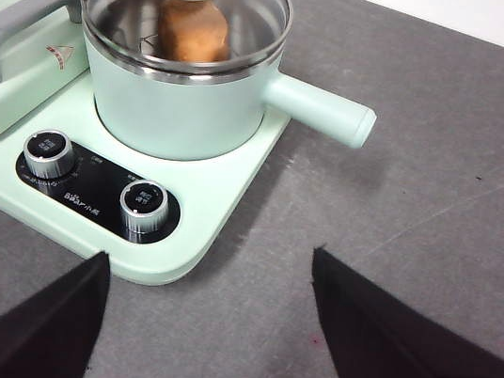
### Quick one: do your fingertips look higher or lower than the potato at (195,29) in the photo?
The fingertips are lower in the photo.

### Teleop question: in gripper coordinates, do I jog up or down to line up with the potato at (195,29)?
Go up.

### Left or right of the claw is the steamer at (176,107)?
Hmm, left.

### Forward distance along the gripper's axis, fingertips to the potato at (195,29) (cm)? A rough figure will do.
23 cm or so.

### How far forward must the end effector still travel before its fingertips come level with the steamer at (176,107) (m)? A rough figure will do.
That'd be 0.19 m.

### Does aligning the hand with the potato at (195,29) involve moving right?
no

